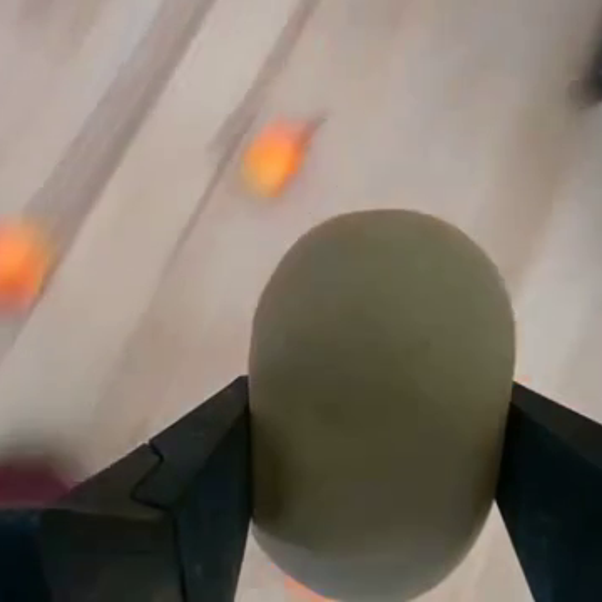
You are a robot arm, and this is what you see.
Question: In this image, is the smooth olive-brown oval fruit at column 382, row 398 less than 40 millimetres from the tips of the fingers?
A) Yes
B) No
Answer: A

